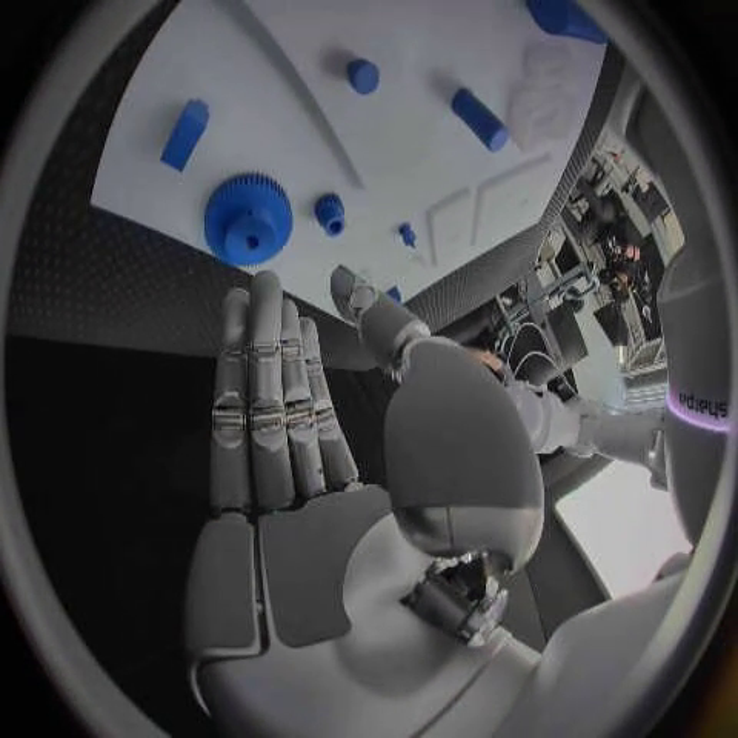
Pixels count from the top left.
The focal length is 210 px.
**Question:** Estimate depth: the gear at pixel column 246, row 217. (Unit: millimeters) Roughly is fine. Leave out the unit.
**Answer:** 100

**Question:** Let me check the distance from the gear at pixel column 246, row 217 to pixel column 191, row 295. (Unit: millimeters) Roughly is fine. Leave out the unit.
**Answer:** 103

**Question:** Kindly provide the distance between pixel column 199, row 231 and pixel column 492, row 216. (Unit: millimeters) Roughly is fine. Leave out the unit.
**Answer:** 314

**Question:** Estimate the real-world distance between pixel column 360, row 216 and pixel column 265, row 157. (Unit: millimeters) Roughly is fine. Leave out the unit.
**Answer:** 91

